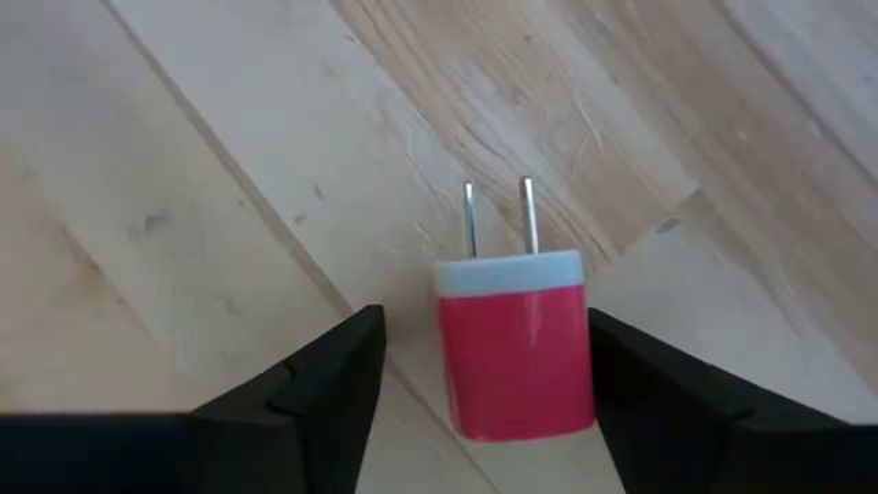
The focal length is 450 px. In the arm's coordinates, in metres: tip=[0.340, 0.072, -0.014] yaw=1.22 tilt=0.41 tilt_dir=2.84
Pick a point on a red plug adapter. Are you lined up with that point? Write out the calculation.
Red plug adapter: at (513, 321)
Where the gripper would land: (481, 325)
Offset right in the picture ~ 0.004 m
Offset up in the picture ~ 0.005 m
Picture right, in the arm's axes = (cos(yaw), sin(yaw)) = (cos(1.22), sin(1.22)) = (0.344, 0.939)
Picture up, in the arm's axes = (-sin(yaw), cos(yaw)) = (-0.939, 0.344)
Move = offset right * picture right + offset up * picture up = 0.004 * (0.344, 0.939) + 0.005 * (-0.939, 0.344) = (-0.003, 0.005) m
Goal = tip + move = (0.340, 0.072) + (-0.003, 0.005) = (0.337, 0.077) m
Length of the move = sqrt((-0.003)**2 + 0.005**2) = 0.006 m
Lined up (within 0.02 m)? 0.006 < 0.02, so yes
